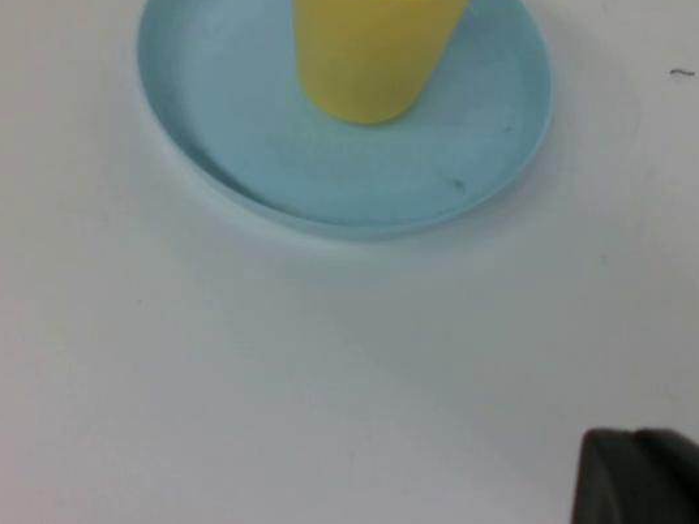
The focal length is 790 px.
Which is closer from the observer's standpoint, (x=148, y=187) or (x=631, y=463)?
(x=631, y=463)

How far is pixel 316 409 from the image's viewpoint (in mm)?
282

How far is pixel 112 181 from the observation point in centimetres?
31.4

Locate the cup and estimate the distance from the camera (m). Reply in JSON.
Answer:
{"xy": [378, 37], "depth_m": 0.278}

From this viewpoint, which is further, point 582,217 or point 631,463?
point 582,217

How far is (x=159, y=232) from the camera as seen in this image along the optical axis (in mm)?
306

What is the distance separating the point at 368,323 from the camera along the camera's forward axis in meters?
0.300

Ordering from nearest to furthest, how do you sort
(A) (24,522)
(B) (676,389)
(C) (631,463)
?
1. (C) (631,463)
2. (A) (24,522)
3. (B) (676,389)

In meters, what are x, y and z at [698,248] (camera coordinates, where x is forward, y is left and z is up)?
(0.335, -0.144, 0.006)

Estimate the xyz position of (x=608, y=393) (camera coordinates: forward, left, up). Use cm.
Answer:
(30.0, -9.6, -4.9)

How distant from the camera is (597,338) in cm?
31.0

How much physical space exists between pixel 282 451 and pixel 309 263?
0.075 metres

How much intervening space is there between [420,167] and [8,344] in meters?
0.176

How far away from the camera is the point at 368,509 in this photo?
0.882 feet

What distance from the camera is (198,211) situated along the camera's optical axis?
0.312 metres

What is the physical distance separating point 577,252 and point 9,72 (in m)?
0.248

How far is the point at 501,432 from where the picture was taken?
0.943 feet

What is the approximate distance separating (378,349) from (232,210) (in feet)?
0.266
